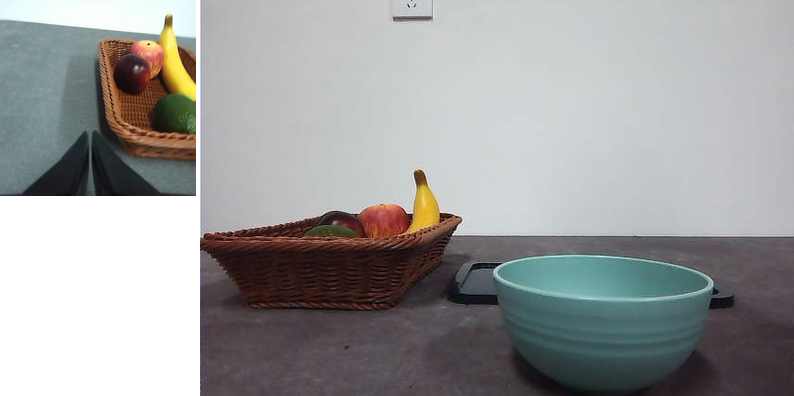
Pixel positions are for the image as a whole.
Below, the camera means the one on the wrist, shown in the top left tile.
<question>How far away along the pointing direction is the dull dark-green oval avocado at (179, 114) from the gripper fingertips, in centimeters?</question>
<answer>11.4 cm.</answer>
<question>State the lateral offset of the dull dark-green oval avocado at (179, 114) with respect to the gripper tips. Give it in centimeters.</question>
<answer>10.6 cm right.</answer>
